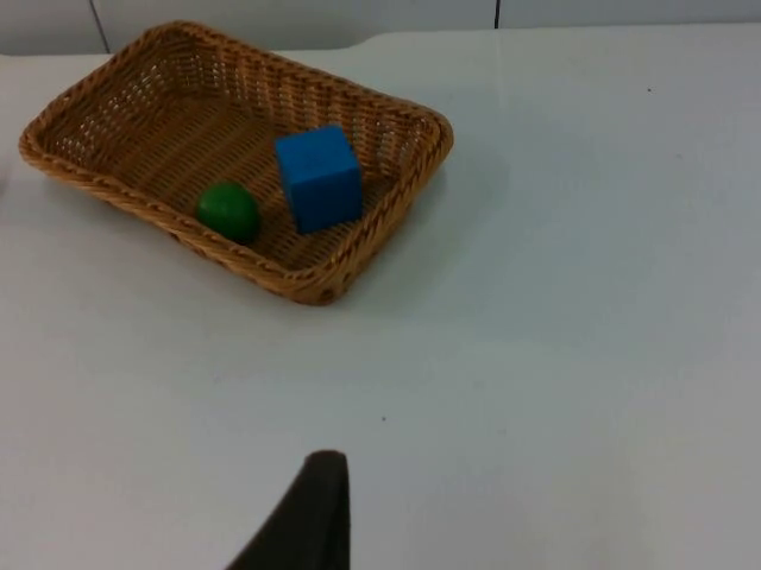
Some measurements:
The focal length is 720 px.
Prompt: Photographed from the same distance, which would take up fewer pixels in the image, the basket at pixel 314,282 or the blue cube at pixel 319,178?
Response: The blue cube

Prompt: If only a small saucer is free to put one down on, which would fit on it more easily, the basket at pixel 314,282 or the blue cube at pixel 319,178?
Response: The blue cube

